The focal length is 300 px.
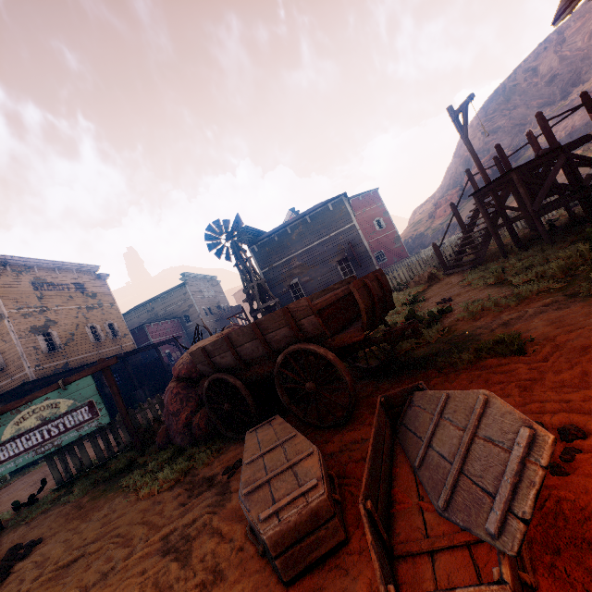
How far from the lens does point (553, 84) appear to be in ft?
166

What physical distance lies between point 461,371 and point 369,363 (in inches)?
83.0

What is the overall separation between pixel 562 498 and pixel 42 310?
27208mm

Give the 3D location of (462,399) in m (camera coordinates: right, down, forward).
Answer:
(1.09, 0.68, 1.95)

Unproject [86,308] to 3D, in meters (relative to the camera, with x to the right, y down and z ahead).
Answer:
(-17.42, 1.04, 24.61)

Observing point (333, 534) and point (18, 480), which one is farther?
point (18, 480)

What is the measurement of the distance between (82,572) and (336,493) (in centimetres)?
276

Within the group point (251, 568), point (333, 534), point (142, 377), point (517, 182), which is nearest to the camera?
point (333, 534)

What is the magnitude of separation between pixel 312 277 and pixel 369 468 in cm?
1992

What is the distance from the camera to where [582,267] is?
17.1 feet

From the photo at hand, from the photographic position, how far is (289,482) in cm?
225

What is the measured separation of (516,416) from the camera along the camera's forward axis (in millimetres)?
1369

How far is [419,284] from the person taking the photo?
11750mm

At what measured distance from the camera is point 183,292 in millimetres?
42469

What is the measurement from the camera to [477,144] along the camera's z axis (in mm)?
60031

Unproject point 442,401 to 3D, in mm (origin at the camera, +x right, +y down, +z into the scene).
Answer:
(1073, 775, 2166)

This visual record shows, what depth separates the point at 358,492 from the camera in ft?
7.80

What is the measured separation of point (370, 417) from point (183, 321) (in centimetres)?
4266

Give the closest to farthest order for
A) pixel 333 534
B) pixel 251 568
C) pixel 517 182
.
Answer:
pixel 333 534
pixel 251 568
pixel 517 182

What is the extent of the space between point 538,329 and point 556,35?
81099 mm

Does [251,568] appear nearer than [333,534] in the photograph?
No

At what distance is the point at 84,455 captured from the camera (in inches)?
287

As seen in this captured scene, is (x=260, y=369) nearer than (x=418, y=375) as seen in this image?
No
